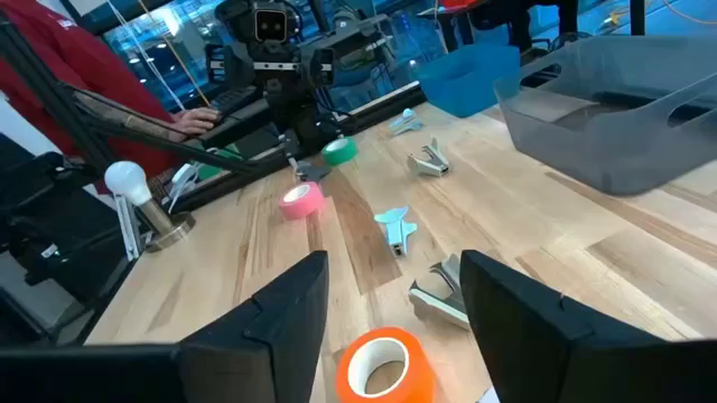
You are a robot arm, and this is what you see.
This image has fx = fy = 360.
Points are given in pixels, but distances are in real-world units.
Measure how far the spot at pixel (625, 206) and the spot at pixel (629, 94) are from each other.
About 7.3 in
Please give distance of the spot at pixel (261, 203) from the spot at pixel (138, 39).
About 140.5 in
Measure how much further back the spot at pixel (261, 203) is relative to the spot at pixel (376, 376).
About 14.5 in
Tell me the distance from the viewpoint to the spot at pixel (415, 236).
About 14.9 in
Compute the depth of the spot at pixel (633, 242) in camera coordinates.
About 10.5 in
Is the spot at pixel (629, 94) located more distant from the camera compared to the spot at pixel (138, 39)?
No
Now find how far the spot at pixel (376, 376) is from the spot at pixel (633, 242).
About 8.4 in
depth of the spot at pixel (625, 206)
About 11.8 in
